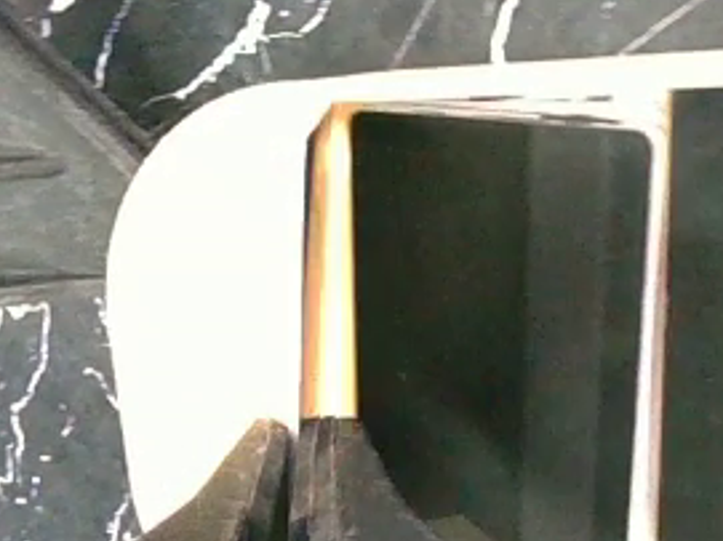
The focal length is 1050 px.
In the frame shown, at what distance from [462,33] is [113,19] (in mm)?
75

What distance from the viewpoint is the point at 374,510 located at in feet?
0.346

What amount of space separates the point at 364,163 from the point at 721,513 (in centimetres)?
7.6

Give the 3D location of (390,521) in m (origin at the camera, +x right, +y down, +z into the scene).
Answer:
(0.003, 0.025, 0.102)

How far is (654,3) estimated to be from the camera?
164 mm

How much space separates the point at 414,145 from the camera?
6.29 inches

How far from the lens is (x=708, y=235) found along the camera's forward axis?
5.87 inches

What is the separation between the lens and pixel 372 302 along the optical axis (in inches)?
6.60

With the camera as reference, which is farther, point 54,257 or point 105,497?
point 105,497

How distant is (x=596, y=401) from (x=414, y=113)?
0.171 feet

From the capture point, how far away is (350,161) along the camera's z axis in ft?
0.530

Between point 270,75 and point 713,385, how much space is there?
3.84 inches

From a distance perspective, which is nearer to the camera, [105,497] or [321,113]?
[321,113]

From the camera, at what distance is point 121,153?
7.14 inches

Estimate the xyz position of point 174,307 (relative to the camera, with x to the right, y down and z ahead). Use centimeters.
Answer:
(-3.0, 0.6, 17.0)

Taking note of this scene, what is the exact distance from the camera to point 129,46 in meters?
0.211

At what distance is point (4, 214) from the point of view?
0.178 m

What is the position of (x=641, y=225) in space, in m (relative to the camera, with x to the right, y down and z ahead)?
(0.040, -0.006, 0.152)

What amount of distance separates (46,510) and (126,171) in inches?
4.34

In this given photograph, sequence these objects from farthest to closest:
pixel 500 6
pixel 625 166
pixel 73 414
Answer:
pixel 73 414
pixel 500 6
pixel 625 166

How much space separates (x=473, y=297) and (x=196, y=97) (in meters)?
0.076

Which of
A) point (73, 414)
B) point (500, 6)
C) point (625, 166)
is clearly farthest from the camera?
point (73, 414)

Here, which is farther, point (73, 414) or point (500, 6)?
point (73, 414)
